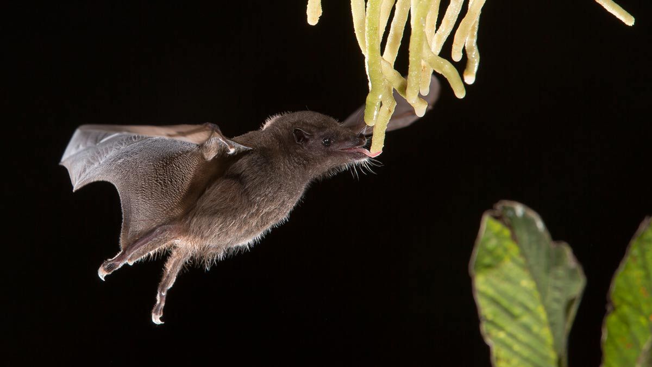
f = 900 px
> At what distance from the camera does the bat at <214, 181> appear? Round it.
28 cm or so.
